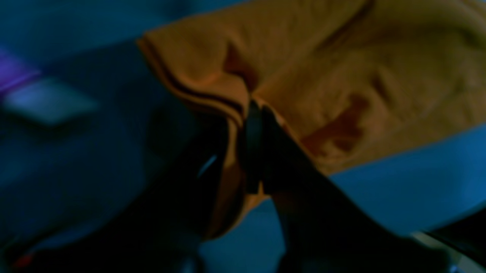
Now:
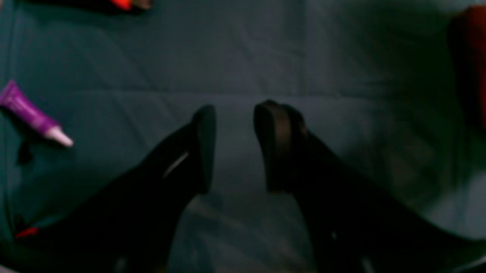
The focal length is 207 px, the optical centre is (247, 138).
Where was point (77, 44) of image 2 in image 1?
out of view
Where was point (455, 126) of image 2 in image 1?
out of view
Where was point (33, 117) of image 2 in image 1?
out of view
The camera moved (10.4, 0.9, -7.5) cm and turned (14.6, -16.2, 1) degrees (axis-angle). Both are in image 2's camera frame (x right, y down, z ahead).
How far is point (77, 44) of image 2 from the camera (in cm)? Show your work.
Same point in image 1: out of view, so can't triangulate
Estimated depth: about 18.8 cm
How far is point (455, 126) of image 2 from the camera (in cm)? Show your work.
Same point in image 1: out of view, so can't triangulate
Estimated depth: about 19.7 cm
